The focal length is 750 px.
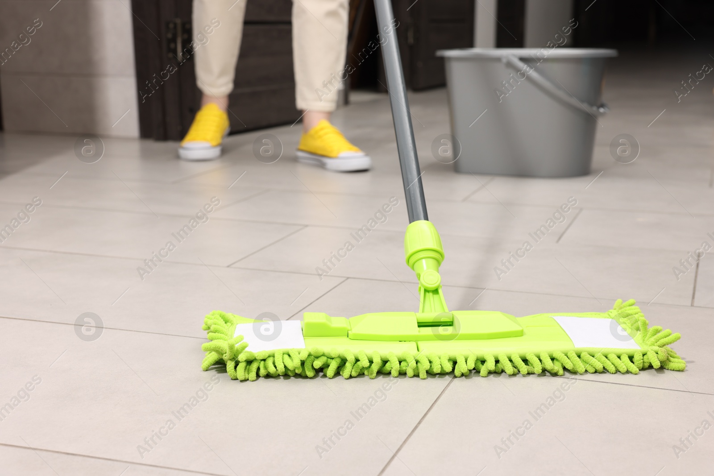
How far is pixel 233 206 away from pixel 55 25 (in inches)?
54.5

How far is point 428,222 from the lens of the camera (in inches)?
31.7

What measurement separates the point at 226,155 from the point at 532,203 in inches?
37.8

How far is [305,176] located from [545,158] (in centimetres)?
58

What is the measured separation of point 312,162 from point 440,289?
49.0 inches

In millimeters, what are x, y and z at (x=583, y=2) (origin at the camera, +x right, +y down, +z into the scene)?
(2984, -3105, 9906)

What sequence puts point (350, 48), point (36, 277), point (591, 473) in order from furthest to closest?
point (350, 48) > point (36, 277) > point (591, 473)

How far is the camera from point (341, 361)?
71 centimetres

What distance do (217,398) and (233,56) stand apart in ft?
5.27

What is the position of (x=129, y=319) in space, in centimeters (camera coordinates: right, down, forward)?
(-27, 10, 88)

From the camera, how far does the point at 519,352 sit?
2.32 ft

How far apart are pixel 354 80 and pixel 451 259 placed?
3843mm

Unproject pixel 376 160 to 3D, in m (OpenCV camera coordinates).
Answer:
(0.05, -0.21, 2.06)

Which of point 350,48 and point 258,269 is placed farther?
point 350,48

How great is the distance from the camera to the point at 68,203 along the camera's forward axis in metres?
1.53

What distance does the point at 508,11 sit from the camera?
18.2 feet

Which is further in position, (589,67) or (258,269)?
(589,67)

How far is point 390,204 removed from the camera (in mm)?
1519

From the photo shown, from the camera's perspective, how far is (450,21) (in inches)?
183

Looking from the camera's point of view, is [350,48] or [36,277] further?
[350,48]

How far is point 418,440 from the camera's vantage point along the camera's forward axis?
1.98 ft

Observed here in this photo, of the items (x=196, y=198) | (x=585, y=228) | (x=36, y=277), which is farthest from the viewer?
(x=196, y=198)

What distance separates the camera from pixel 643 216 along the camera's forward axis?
4.66 feet
